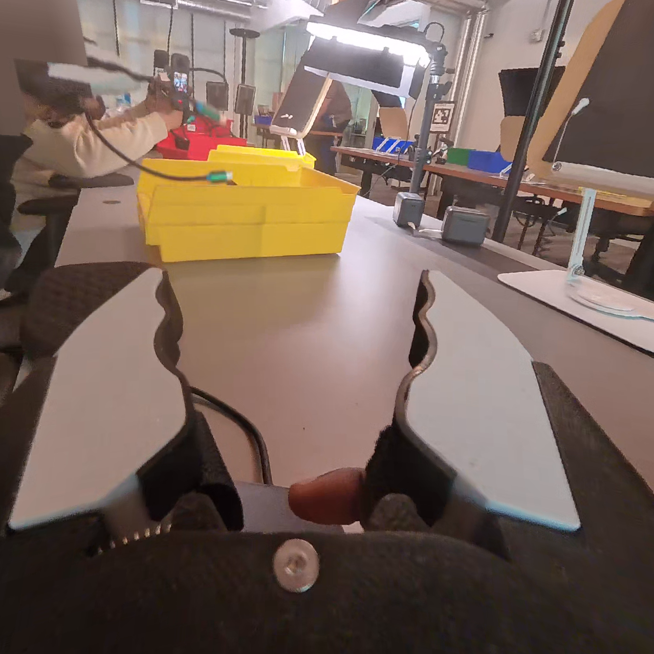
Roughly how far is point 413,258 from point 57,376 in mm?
603

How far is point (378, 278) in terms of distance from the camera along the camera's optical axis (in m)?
0.537

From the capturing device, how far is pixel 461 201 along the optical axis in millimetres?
2610

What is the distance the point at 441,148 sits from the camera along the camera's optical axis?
2926 mm

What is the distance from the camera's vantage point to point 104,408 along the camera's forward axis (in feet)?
0.242

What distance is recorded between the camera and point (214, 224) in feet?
1.595

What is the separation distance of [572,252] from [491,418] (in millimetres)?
613

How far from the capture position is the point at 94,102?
1.376 ft

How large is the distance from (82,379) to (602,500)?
95 mm

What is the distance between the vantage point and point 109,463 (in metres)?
0.065

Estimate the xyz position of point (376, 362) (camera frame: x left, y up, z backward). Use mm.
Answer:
(-41, -29, -352)

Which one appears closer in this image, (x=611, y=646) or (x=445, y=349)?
(x=611, y=646)

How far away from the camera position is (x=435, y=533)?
76 mm

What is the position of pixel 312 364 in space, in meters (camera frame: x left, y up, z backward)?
(0.014, -0.030, -0.334)

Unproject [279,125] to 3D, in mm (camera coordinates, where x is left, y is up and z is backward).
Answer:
(168, 711, -1318)

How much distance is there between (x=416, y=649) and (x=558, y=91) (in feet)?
2.293

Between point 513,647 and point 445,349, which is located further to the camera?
point 445,349

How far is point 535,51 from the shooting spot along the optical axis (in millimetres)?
4714

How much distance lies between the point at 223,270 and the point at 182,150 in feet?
3.655

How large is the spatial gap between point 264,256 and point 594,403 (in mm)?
401
